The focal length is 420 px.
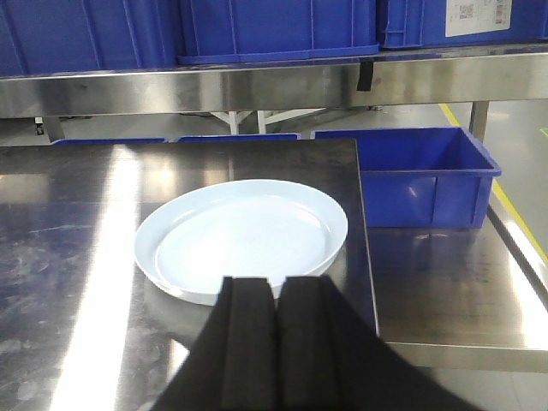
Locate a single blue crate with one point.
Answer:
(419, 175)

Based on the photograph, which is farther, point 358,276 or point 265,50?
point 265,50

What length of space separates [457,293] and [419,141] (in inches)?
15.27

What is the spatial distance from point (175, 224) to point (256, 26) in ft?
1.46

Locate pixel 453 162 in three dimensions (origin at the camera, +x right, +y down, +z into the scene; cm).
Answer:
(43.1, -6.7, 102.8)

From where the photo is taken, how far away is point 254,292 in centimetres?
10.4

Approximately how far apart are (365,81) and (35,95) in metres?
0.48

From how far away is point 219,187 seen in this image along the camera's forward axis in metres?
0.44

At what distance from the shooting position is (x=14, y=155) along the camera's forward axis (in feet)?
2.08

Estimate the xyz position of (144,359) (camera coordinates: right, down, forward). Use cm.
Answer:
(-8.2, 10.7, 27.0)

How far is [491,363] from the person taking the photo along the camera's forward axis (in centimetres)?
77.3

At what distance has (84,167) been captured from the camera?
1.870ft

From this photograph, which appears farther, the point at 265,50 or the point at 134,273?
the point at 265,50

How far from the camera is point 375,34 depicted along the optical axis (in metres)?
0.72

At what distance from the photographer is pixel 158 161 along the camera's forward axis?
569 millimetres

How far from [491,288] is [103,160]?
27.76 inches

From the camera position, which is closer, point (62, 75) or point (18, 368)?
point (18, 368)

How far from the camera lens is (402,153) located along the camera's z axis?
3.388 ft
